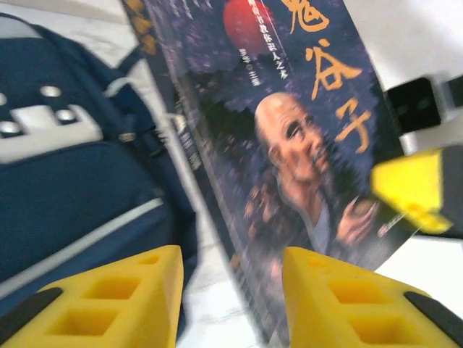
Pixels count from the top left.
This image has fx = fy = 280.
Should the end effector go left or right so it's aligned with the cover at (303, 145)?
Easy: right.
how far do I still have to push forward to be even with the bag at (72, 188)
162 mm ahead.
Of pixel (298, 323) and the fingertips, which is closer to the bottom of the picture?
Pixel (298, 323) is nearer the bottom of the picture than the fingertips.
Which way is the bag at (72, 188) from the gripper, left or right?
Hmm, left.
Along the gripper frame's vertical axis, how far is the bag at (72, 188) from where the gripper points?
Move 77 mm down.
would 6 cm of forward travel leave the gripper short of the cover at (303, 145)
yes
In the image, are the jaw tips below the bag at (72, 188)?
Yes.
